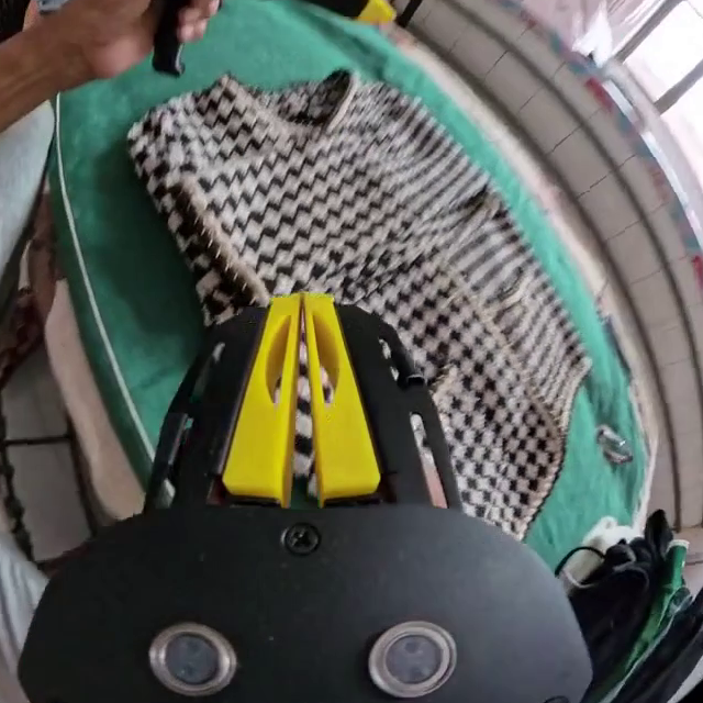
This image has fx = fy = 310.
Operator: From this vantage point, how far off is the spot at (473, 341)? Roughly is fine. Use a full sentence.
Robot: In this image, the depth of the spot at (473, 341) is roughly 33 centimetres.
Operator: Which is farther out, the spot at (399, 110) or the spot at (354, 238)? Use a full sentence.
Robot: Of the pair the spot at (399, 110) and the spot at (354, 238), the one farther out is the spot at (399, 110).
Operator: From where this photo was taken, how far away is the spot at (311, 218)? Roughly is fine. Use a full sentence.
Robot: Measured from the camera, the spot at (311, 218) is 27 centimetres away.
